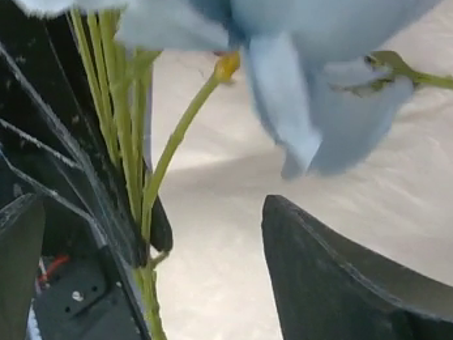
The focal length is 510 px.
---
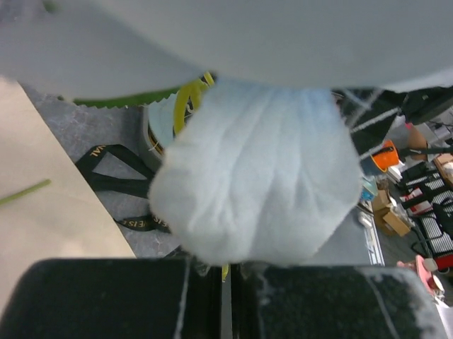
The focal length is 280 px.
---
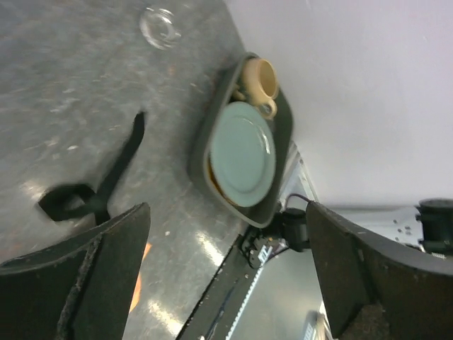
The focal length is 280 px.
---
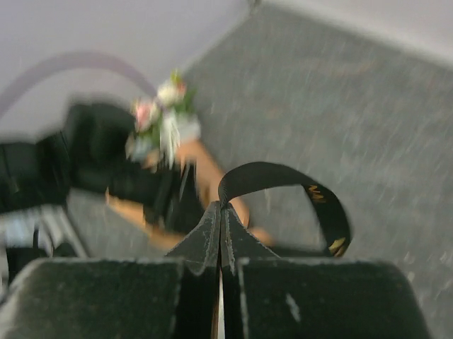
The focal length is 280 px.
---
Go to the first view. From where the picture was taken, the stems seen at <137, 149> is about 0.167 m away.
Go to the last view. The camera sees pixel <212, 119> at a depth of 0.584 m.
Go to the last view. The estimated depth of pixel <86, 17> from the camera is 0.541 m.
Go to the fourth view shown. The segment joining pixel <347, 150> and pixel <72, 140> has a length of 0.408 m.
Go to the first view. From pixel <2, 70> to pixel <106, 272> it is 0.387 m.
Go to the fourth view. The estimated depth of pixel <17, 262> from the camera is 0.380 m.
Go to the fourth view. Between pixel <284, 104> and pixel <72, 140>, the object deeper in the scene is pixel <284, 104>.
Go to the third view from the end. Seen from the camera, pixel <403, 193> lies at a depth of 3.806 m.
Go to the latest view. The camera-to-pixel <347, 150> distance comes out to 0.468 m.
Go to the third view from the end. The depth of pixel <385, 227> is 2.998 m.
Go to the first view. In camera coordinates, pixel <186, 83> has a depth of 0.579 m.
